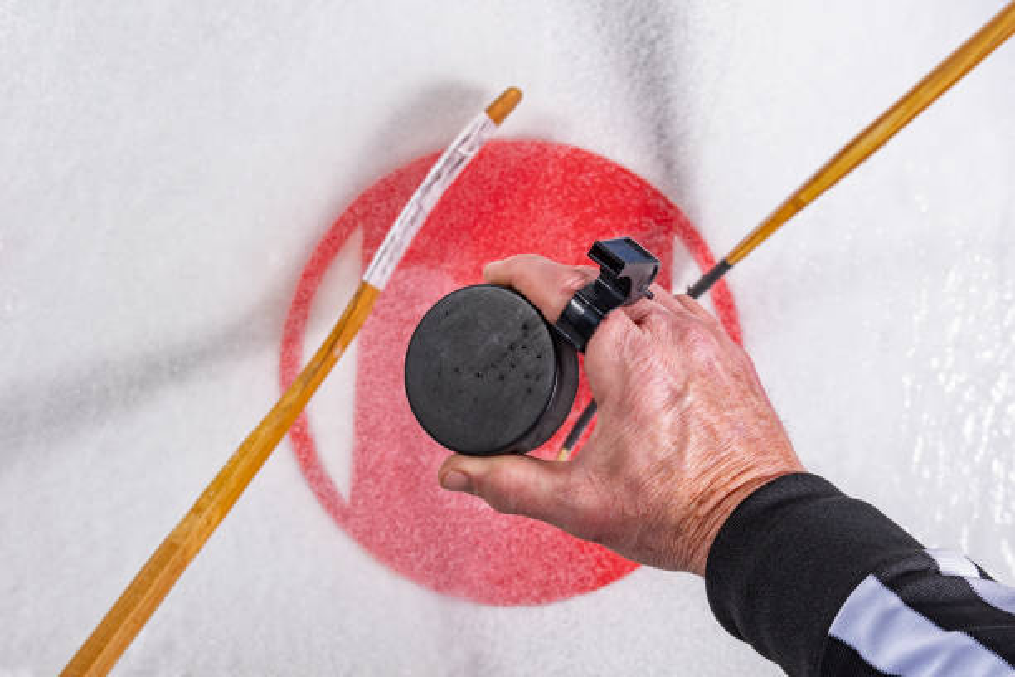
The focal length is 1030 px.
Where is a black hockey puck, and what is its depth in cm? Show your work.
Pixel: (490, 372)
Edges: (423, 317), (556, 428)
Apparent size = sqrt((556 - 423)^2 + (428 - 317)^2) = 173 px
Physical size: about 7.7 cm
Depth = focal length * physical size / apparent size = 1030 * 7.7 / 173 = 45.8 cm
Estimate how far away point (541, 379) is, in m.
0.452
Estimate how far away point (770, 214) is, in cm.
62.3
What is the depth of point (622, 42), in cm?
64.6
